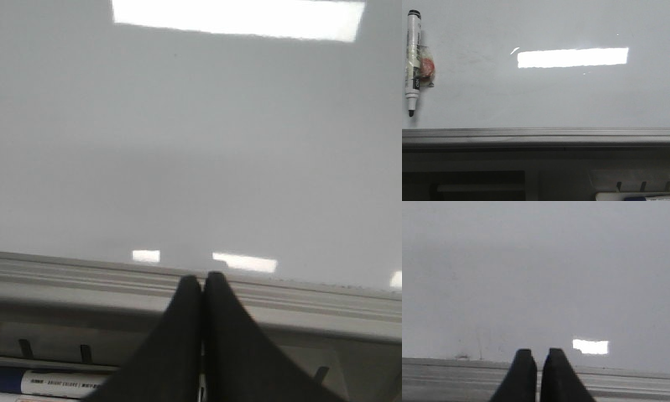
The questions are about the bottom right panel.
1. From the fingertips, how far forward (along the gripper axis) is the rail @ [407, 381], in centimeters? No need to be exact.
Looking down the gripper's axis, the fingertips are behind the rail @ [407, 381] by 4 centimeters.
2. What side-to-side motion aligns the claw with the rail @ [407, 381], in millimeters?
To be in line with the rail @ [407, 381], the fingertips should slide 55 millimeters left.
